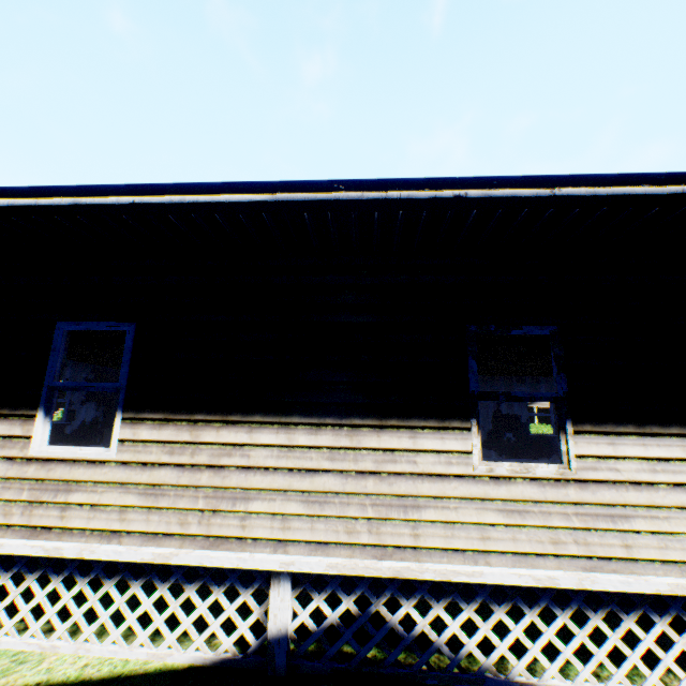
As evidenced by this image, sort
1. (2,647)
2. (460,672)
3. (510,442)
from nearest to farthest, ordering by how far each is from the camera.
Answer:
1. (460,672)
2. (2,647)
3. (510,442)

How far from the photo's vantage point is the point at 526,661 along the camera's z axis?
3.30m

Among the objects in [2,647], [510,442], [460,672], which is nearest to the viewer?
[460,672]

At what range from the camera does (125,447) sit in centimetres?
392

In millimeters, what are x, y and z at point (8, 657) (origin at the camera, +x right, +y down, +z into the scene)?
(-3410, 3203, 3492)

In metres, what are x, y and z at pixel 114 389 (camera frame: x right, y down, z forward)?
(-2.74, 0.56, 4.11)

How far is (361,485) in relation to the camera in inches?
144

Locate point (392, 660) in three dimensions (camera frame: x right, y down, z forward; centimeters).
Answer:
(49, 313, 338)

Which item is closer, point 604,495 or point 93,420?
point 604,495

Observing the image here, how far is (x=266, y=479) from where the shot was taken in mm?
3736

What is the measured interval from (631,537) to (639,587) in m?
0.42

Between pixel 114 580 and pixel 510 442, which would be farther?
pixel 510 442

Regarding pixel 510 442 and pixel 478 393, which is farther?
pixel 510 442

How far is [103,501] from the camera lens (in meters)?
3.81

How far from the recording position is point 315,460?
3744mm

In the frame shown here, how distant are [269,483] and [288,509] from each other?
13.3 inches

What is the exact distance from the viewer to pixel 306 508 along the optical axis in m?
3.65

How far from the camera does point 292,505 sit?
3.66 meters

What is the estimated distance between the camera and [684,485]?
3.45 m

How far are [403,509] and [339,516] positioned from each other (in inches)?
26.7

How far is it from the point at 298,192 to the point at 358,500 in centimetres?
310

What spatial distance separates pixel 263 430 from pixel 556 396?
10.6 feet

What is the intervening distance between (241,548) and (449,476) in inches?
91.2
